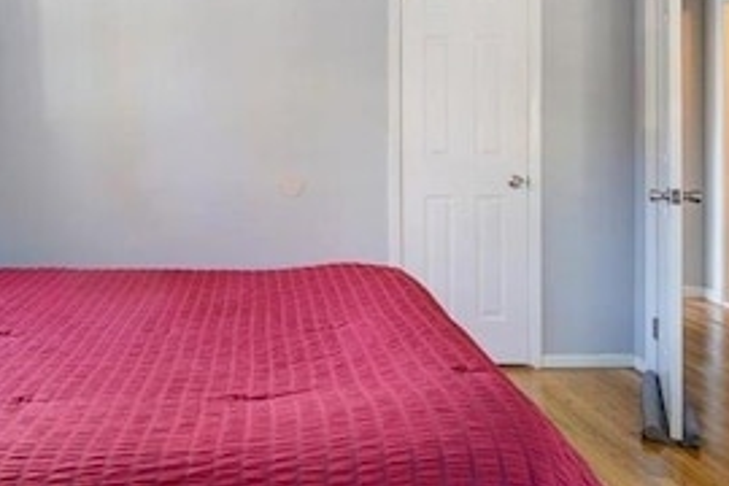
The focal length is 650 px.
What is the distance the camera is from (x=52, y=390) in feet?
4.20

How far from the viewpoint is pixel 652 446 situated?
2.75m

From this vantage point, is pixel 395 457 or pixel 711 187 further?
pixel 711 187

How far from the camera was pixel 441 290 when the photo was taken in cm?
336

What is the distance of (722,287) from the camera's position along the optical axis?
16.0 feet

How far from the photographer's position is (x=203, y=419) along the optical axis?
119 centimetres

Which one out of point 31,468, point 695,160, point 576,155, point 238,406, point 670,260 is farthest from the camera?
point 695,160

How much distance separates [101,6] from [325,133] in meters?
1.25

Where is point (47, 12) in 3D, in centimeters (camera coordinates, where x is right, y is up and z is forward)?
(-154, 111, 276)

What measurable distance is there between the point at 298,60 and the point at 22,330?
188 centimetres

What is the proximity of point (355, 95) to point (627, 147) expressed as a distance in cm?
133

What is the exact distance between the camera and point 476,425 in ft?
3.89

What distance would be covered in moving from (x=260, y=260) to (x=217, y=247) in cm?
22

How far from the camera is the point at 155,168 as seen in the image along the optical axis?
3.01 metres

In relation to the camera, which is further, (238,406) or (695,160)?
(695,160)

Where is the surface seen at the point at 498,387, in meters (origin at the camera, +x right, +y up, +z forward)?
(0.23, -0.25, 1.38)

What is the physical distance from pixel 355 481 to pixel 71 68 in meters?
2.55

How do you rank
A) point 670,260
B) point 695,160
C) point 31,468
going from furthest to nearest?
point 695,160 > point 670,260 > point 31,468

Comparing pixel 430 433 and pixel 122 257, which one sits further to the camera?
pixel 122 257

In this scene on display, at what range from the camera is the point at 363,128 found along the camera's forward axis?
315 cm

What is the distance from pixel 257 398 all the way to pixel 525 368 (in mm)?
2341

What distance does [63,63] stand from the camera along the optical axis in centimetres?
283

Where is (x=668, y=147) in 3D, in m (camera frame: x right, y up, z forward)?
(1.08, 0.40, 2.69)
